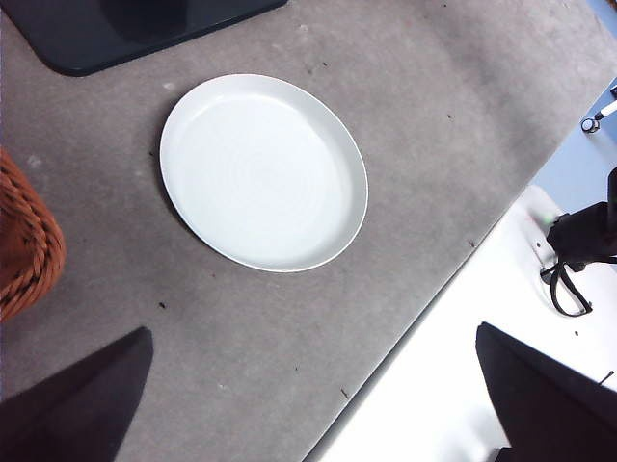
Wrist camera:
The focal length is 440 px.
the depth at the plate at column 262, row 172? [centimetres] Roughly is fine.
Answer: 39 centimetres
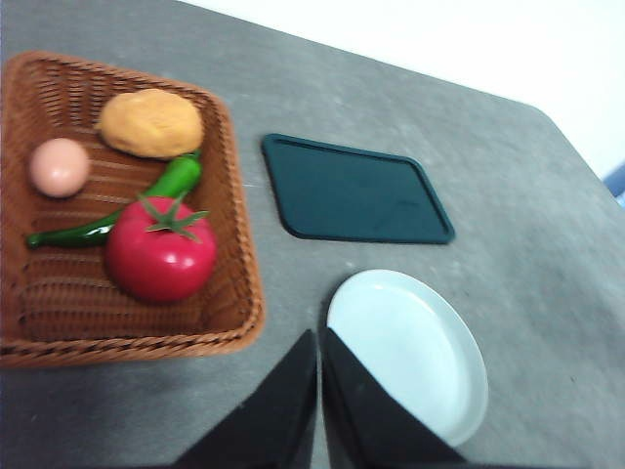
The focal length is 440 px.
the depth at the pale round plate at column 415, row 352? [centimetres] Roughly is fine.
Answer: 47 centimetres
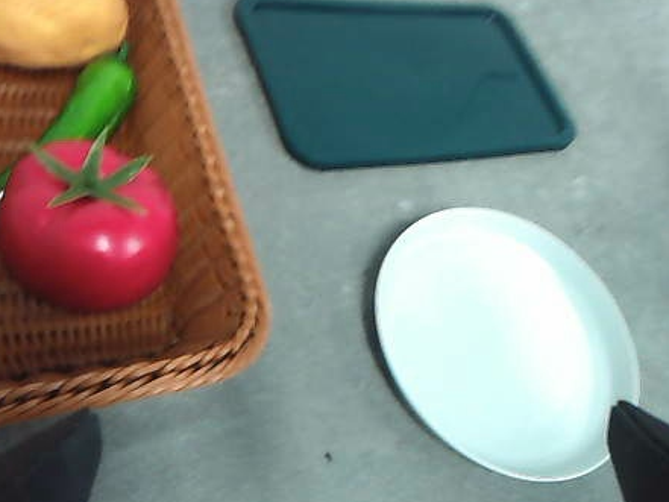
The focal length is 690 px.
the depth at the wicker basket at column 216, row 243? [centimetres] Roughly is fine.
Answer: 36 centimetres
